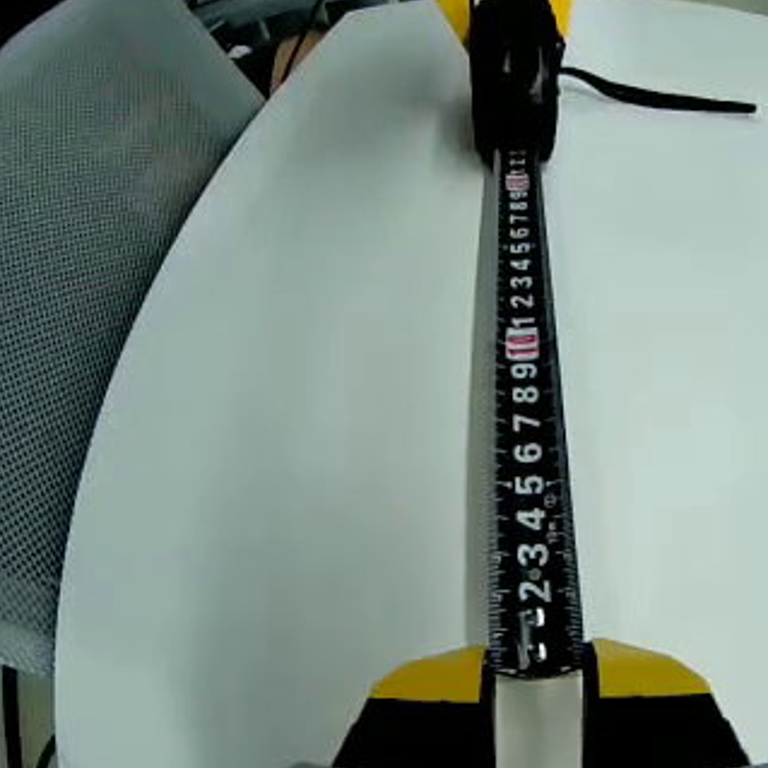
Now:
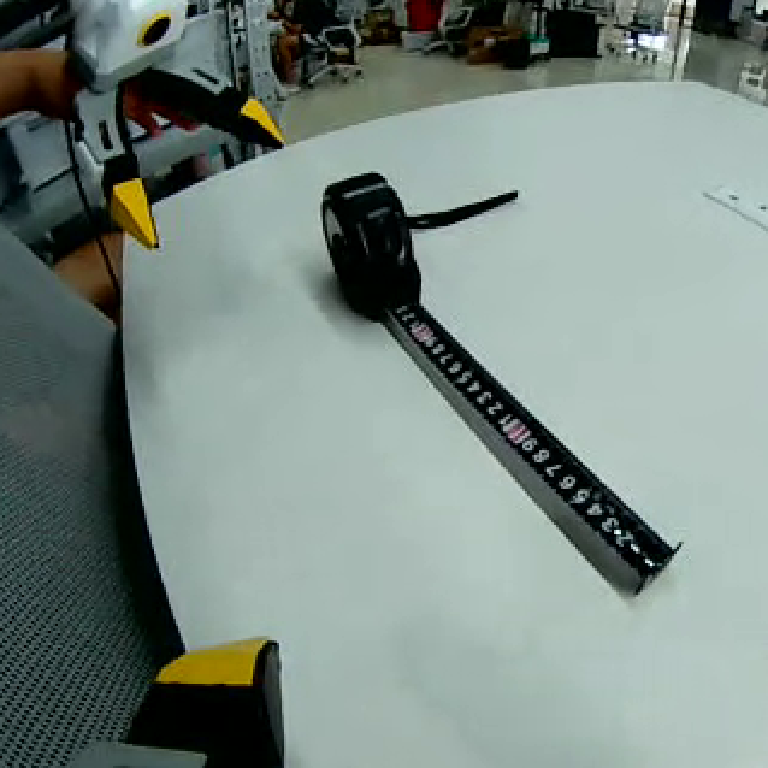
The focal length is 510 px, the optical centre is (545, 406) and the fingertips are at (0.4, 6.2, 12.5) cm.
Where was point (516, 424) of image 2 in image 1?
[529, 332]
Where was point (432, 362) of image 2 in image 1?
[499, 219]
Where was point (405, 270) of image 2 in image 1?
[540, 111]
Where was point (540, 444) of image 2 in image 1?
[537, 359]
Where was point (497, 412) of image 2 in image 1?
[520, 308]
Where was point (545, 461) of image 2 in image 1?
[523, 378]
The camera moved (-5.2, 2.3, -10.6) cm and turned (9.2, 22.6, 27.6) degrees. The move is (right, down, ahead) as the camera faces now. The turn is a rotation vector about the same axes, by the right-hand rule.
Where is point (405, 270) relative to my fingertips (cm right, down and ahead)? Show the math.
Match in image 1: (540, 111)
Lens distortion: noticeable, but triangulation still works here
Corrected for the turn = (540, 111) rotated by (-9.2, -22.6, -27.6) degrees = (212, 265)
Parallax in x = 212 - 405 = -193 px
Pixels from centre = 212 - 545 = -333 px
Depth = (focal length * move right - pixels from centre * move ahead) / parallax = (510 * (-5.2) - (-333) * (-10.6)) / (-193) = (-2652 - 3529.8) / (-193) = -6181.8 / (-193) = 32.0 cm
Right of the camera: about -9.3 cm
Down from the camera: about -9.0 cm
From the fingertips = (right, down, depth) - fingertips = (-9.3, -9.0, 32.0) - (0.4, 6.2, 12.5) = (-9.7, -15.2, 19.5) cm
Is that point where the fingertips would close? no
